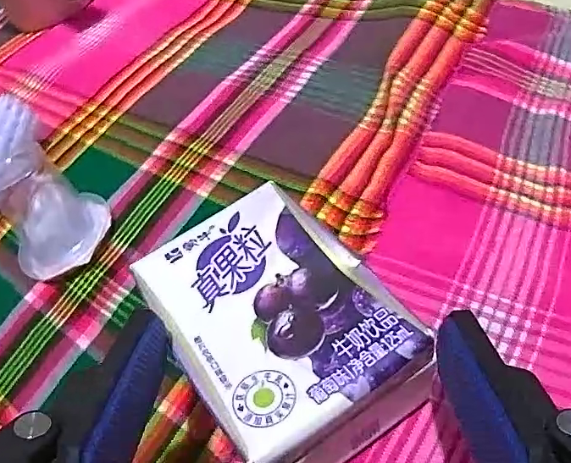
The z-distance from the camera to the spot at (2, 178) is 6.9 in.
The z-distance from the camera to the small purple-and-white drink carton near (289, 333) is 4.7 in.
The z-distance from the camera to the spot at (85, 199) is 7.8 in.
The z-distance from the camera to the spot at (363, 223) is 7.2 in.
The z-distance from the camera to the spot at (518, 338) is 5.8 in.
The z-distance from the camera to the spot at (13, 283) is 7.5 in.
